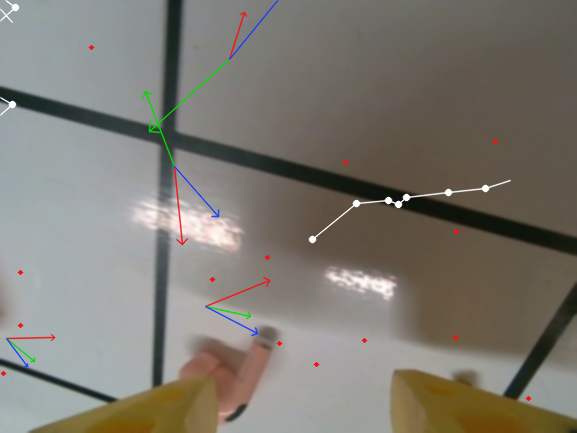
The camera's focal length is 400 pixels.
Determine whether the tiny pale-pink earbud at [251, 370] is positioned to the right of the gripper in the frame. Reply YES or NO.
NO
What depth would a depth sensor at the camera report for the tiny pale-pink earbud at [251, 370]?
Around 10.9 cm.
